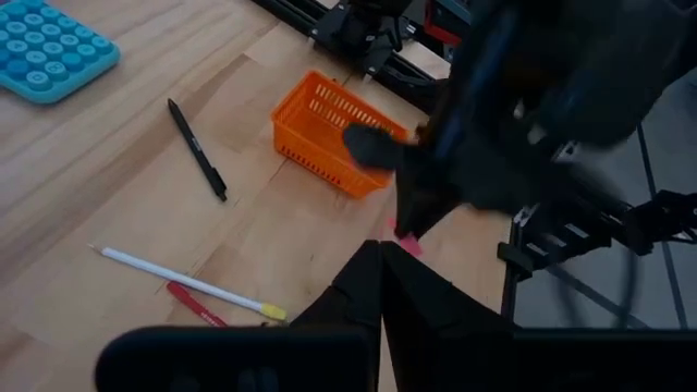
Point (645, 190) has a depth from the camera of 2545 mm.
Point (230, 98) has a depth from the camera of 452 mm.
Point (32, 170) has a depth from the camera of 320 mm.
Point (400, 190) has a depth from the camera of 307 mm.
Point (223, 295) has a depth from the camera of 329 mm.
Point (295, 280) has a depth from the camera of 368 mm.
